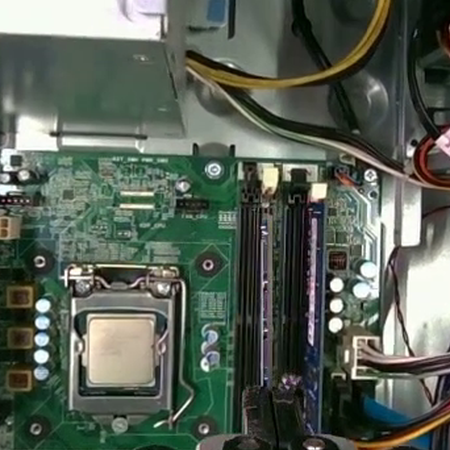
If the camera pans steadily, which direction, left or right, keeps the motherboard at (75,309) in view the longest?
left
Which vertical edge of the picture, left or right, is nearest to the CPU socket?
left
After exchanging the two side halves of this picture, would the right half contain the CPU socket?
yes
